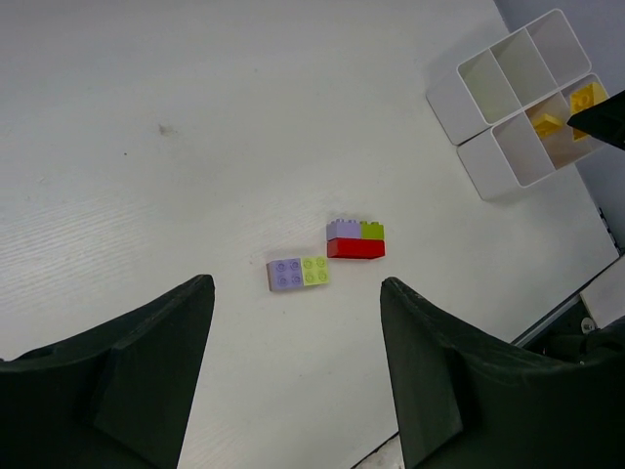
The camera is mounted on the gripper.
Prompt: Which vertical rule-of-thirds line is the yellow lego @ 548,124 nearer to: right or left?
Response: Right

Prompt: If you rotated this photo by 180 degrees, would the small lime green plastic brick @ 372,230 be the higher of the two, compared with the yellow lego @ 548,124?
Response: Yes

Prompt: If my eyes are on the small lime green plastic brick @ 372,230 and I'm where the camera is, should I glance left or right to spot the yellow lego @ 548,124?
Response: Right

